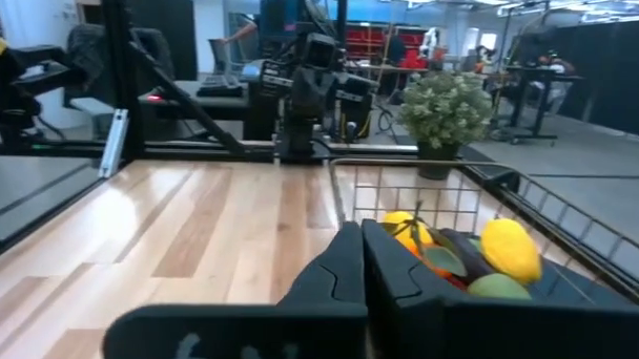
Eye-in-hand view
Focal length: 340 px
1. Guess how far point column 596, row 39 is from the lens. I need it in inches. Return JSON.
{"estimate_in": 179.9}
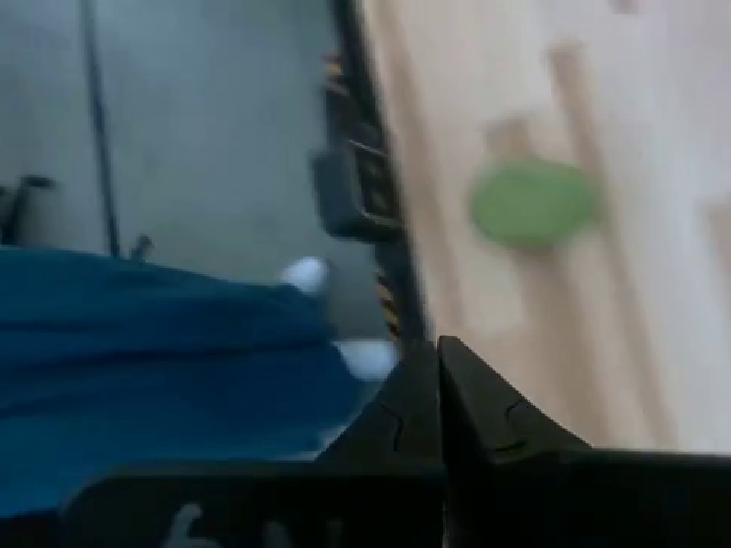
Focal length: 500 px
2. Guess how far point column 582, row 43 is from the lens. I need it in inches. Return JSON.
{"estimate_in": 9.6}
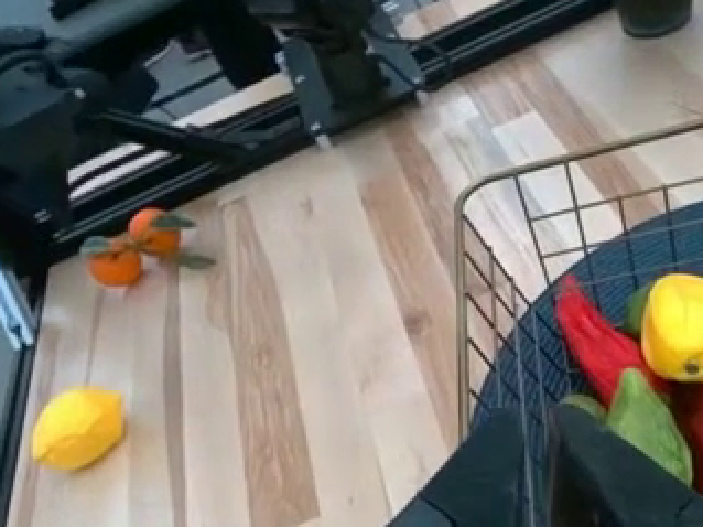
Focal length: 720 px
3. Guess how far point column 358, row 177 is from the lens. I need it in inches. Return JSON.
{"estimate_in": 26.9}
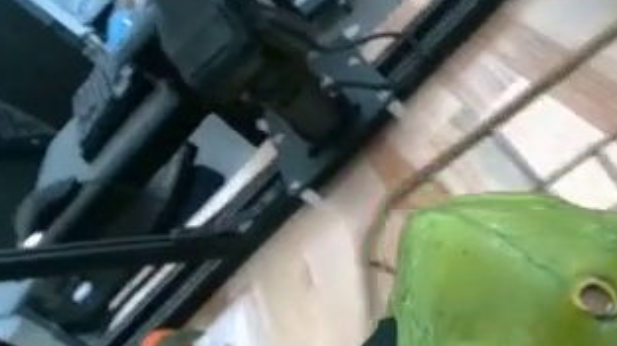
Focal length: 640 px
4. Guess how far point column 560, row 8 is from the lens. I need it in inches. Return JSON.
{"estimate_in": 18.7}
